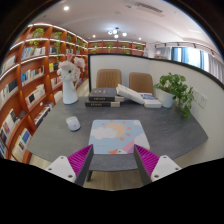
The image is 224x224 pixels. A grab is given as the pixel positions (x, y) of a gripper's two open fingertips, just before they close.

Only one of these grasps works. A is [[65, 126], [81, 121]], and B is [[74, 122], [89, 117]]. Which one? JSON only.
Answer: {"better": "A", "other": "finger_hits_object"}

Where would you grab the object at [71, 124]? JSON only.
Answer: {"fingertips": [[66, 126], [79, 121]]}

